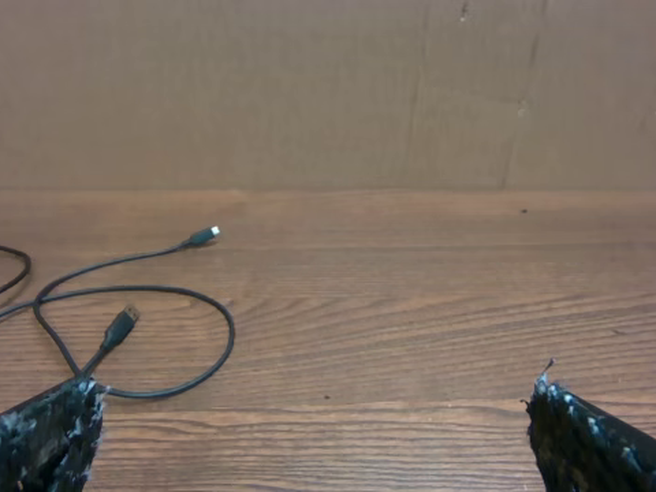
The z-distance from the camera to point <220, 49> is 53.3 cm.
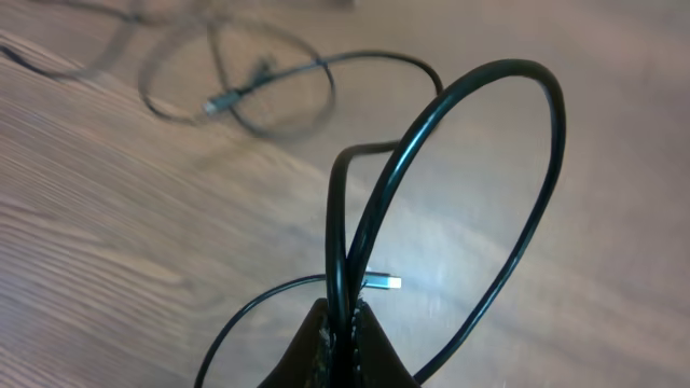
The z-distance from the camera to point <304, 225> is 36.9 cm.
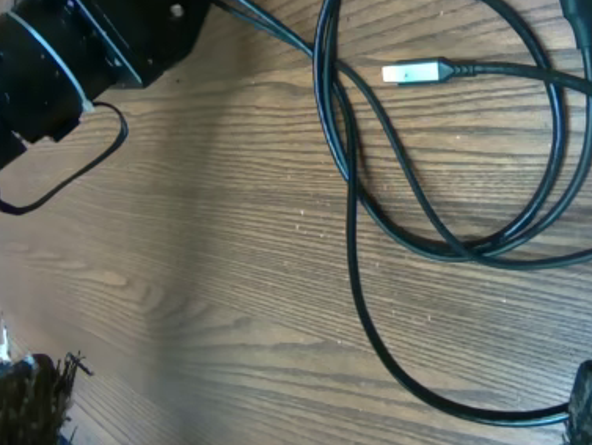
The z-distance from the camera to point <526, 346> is 22.3 cm.
